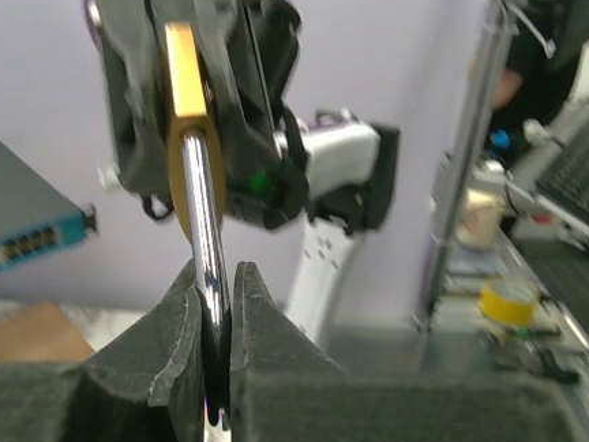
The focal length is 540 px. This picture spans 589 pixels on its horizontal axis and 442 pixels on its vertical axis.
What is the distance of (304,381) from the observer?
0.03m

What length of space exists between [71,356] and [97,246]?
0.19m

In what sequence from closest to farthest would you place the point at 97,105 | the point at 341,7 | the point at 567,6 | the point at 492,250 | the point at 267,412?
the point at 267,412 < the point at 567,6 < the point at 341,7 < the point at 97,105 < the point at 492,250

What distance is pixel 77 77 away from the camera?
74.3cm

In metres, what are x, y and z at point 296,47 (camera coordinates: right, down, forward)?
(0.001, -0.112, 0.342)

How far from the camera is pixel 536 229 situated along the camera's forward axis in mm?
2940

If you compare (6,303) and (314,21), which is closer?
(314,21)

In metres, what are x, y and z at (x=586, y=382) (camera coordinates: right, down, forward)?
(0.465, 0.258, 0.897)

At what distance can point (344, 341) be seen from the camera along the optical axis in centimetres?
92.5

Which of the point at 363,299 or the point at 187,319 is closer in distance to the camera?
the point at 187,319

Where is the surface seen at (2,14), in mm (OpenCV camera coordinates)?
(-402, -285, 692)

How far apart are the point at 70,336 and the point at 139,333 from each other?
838 mm

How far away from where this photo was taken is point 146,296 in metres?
0.96

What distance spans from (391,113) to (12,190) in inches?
20.91

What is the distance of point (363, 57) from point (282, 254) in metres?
0.36

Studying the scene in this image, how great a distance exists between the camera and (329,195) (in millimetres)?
582

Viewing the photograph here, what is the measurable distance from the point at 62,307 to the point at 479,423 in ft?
3.25

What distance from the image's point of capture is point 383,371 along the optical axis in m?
0.88

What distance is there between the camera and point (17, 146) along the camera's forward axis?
795 millimetres

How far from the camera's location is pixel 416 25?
2.403ft

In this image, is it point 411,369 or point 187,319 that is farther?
point 411,369

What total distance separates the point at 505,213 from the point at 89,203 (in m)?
0.90

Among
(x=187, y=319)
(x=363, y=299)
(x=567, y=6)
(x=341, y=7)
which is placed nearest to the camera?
(x=187, y=319)
